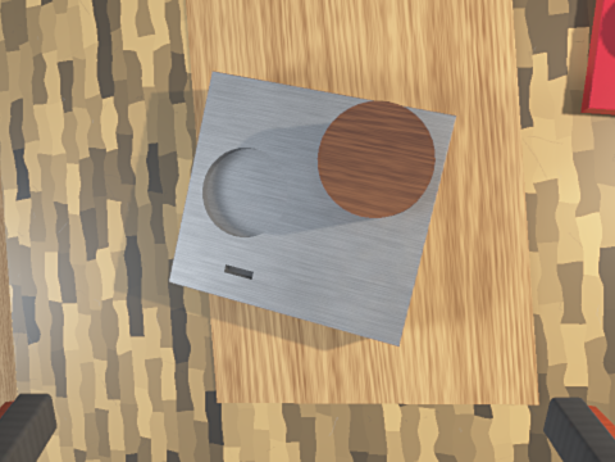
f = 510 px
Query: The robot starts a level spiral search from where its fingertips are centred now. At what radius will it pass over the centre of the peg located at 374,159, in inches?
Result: around 2.6 in
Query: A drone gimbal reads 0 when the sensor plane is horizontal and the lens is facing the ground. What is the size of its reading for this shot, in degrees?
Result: around 11 deg
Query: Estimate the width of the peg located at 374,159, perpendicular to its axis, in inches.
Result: around 2.1 in
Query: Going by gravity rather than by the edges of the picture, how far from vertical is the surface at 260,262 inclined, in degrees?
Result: around 90 deg
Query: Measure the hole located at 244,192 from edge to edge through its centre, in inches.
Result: around 2.0 in
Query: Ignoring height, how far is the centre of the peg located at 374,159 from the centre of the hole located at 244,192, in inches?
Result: around 3.1 in
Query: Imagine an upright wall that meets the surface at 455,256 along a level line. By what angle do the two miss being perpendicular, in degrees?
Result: around 0 deg
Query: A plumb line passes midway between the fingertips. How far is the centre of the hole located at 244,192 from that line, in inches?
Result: around 3.5 in
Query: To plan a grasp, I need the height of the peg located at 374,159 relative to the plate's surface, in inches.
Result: around 1.7 in
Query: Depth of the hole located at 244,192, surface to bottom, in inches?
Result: around 0.3 in
